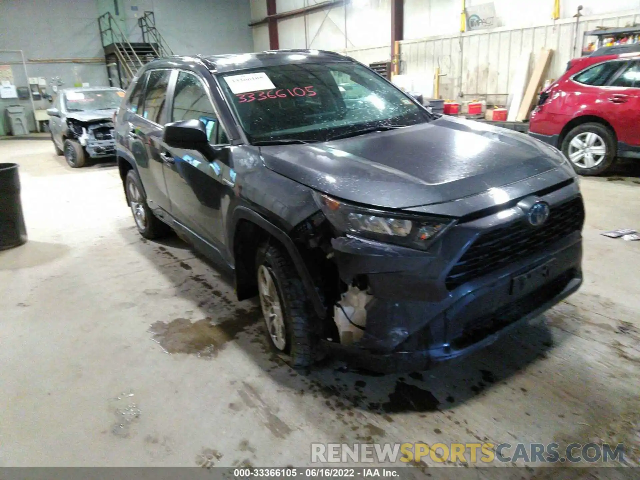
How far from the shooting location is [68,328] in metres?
3.14

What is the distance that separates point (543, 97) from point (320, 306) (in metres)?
5.94

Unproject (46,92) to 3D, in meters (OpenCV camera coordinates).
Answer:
(-9.64, -5.18, 16.33)

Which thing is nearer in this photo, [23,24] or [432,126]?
[432,126]

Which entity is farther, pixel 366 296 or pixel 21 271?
pixel 21 271

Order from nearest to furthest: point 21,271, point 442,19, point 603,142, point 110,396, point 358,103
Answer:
point 110,396 < point 358,103 < point 21,271 < point 603,142 < point 442,19

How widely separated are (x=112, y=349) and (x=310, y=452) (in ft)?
5.02

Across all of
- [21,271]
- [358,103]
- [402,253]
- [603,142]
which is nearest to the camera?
[402,253]

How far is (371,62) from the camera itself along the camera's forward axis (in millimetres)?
13516

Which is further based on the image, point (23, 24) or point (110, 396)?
point (23, 24)

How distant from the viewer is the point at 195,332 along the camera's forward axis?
2.98m

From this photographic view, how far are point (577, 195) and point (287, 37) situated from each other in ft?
56.2

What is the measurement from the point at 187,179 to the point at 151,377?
4.17ft

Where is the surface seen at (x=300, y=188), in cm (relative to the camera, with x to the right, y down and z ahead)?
(-9, -23, 205)

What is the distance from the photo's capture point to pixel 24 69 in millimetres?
15953

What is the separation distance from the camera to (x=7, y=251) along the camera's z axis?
468cm

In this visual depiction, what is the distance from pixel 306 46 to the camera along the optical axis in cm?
1655

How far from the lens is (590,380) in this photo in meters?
2.31

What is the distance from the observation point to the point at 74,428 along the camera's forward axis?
2.22 metres

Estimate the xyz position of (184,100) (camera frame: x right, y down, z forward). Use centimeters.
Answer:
(-93, -96, 319)

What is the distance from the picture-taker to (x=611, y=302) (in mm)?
3016

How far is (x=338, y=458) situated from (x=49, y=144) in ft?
44.9

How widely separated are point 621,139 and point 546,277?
4620mm
